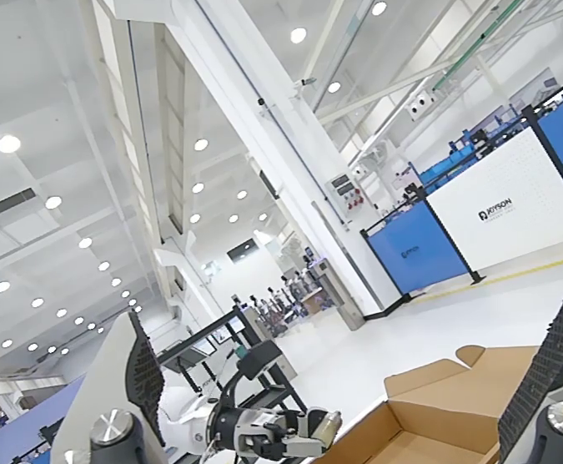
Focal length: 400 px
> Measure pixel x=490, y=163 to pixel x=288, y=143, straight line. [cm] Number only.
154.1
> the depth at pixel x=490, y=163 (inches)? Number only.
109.4
